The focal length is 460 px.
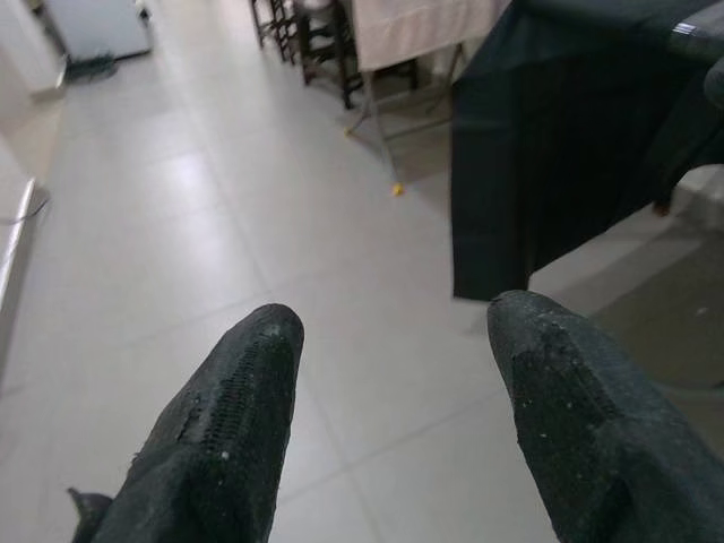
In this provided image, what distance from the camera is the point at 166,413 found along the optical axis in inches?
2.81

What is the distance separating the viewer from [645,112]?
791 millimetres

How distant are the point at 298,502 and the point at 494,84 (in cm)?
76.9

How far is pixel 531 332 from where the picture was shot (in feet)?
0.27

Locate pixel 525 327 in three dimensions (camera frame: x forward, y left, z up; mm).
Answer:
(83, -28, -10)

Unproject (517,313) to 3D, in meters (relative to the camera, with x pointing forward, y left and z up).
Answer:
(0.089, -0.029, -0.008)

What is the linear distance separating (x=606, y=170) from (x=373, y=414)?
642 millimetres

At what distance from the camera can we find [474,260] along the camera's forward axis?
829mm

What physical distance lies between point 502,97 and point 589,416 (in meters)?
0.63

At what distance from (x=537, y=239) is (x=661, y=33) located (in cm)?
46.3

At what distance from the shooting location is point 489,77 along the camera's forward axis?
610mm

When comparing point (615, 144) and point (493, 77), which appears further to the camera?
point (615, 144)

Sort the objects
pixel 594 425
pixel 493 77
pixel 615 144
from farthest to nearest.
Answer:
pixel 615 144
pixel 493 77
pixel 594 425

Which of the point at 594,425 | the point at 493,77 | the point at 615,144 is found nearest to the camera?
the point at 594,425

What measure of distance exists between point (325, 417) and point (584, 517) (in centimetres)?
93.3

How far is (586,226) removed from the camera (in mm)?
907

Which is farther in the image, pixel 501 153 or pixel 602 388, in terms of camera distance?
pixel 501 153

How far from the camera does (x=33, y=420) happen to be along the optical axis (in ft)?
3.30

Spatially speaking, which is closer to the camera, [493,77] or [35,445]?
[493,77]

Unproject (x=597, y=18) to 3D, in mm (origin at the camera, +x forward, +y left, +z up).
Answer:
(474, -237, 259)

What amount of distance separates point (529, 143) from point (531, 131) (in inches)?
0.77

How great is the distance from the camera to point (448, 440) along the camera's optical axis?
2.915 ft

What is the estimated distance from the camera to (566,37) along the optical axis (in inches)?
21.18
